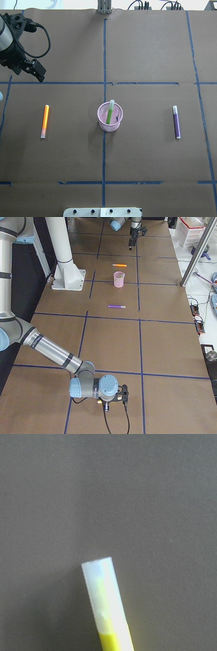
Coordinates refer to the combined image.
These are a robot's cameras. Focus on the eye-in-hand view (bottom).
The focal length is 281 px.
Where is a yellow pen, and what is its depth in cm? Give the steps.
Pixel: (115, 647)
Edges: (99, 639), (130, 632)
Apparent span = sqrt((130 - 99)**2 + (639 - 632)**2) = 32 px
Actual span ~ 1.5 cm
Distance from the camera = focal length * actual span / apparent span = 281 * 1.5 / 32 = 13.2 cm
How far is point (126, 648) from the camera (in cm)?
13.5
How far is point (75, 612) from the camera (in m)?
0.148
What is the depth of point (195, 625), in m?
0.148
